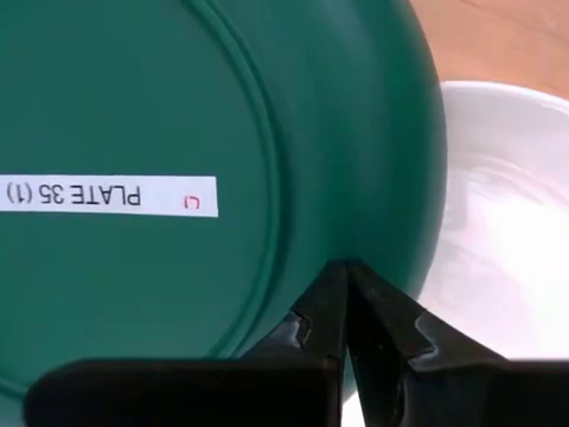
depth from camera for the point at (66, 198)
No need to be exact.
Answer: 5 inches
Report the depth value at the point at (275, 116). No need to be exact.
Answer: 5 inches
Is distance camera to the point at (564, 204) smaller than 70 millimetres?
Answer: No
